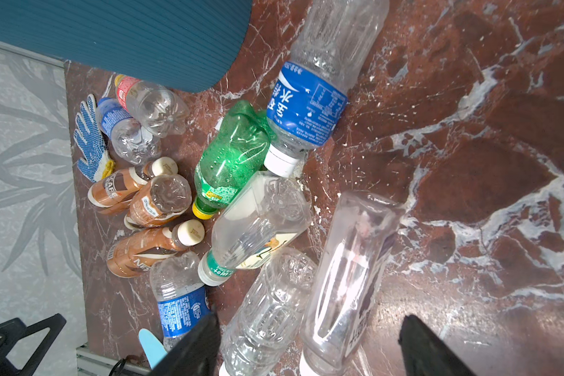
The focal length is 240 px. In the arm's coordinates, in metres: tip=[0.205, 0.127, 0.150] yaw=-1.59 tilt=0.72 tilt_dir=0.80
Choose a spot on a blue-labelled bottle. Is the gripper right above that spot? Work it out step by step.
Blue-labelled bottle: pixel (349, 7)
Where the gripper would land: (367, 268)
Error right in the image ≈ -0.014 m
Error up in the image ≈ 0.173 m
Image right, in the arm's axes = (cos(yaw), sin(yaw)) = (cos(-1.59), sin(-1.59)) = (-0.019, -1.000)
Image up, in the arm's axes = (-sin(yaw), cos(yaw)) = (1.000, -0.019)
Move = error right × image right + error up × image up = -0.014 × (-0.019, -1.000) + 0.173 × (1.000, -0.019) = (0.173, 0.011) m
Target = tip + move = (0.205, 0.127) + (0.173, 0.011) = (0.378, 0.138) m
Distance to move = √(0.173² + 0.011²) = 0.173 m
Lined up (within 0.02 m)? 0.173 ≥ 0.02, so no
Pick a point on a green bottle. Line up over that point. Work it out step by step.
Green bottle: pixel (232, 159)
Where the gripper would land: (367, 268)
Error right in the image ≈ -0.138 m
Error up in the image ≈ 0.077 m
Image right, in the arm's axes = (cos(yaw), sin(yaw)) = (cos(-1.59), sin(-1.59)) = (-0.019, -1.000)
Image up, in the arm's axes = (-sin(yaw), cos(yaw)) = (1.000, -0.019)
Move = error right × image right + error up × image up = -0.138 × (-0.019, -1.000) + 0.077 × (1.000, -0.019) = (0.080, 0.137) m
Target = tip + move = (0.205, 0.127) + (0.080, 0.137) = (0.285, 0.264) m
Distance to move = √(0.080² + 0.137²) = 0.159 m
Lined up to begin with (within 0.02 m)? 0.159 ≥ 0.02, so no
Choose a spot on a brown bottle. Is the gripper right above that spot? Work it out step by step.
Brown bottle: pixel (151, 245)
Where the gripper would land: (367, 268)
Error right in the image ≈ -0.312 m
Error up in the image ≈ -0.023 m, after correcting for the viewing angle (in raw pixels, the point is above the landing spot)
Image right, in the arm's axes = (cos(yaw), sin(yaw)) = (cos(-1.59), sin(-1.59)) = (-0.019, -1.000)
Image up, in the arm's axes = (-sin(yaw), cos(yaw)) = (1.000, -0.019)
Move = error right × image right + error up × image up = -0.312 × (-0.019, -1.000) + (-0.023) × (1.000, -0.019) = (-0.017, 0.312) m
Target = tip + move = (0.205, 0.127) + (-0.017, 0.312) = (0.188, 0.439) m
Distance to move = √((-0.017)² + 0.312²) = 0.312 m
Lined up (within 0.02 m)? 0.312 ≥ 0.02, so no
